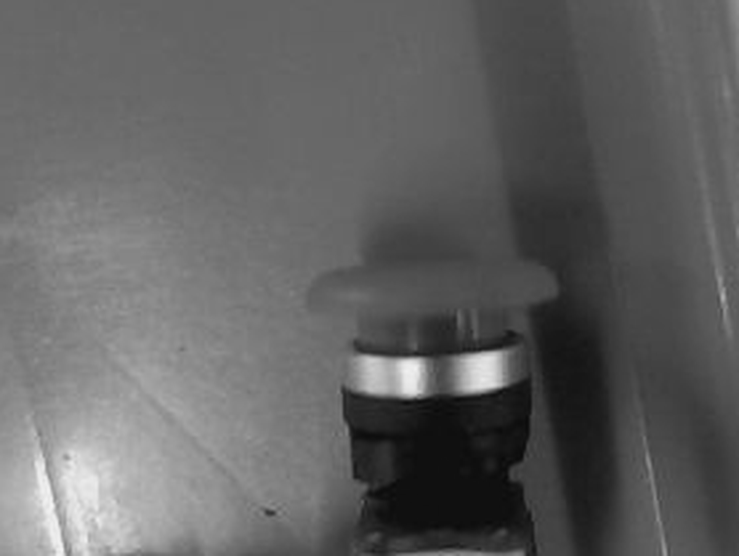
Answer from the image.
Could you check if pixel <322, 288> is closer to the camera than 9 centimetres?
no

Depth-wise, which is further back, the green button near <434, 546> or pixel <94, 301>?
Pixel <94, 301> is the more distant one.

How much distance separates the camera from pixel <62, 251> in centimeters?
It's 22.1 centimetres away.

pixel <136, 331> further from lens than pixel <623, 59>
yes

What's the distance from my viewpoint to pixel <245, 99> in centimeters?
Roughly 21.5 centimetres from the viewpoint.

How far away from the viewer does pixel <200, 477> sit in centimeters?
Close to 22.1 centimetres.

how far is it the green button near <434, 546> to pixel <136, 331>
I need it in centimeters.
About 7.2 centimetres apart.

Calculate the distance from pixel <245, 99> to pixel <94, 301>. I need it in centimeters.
4.5 centimetres or so.

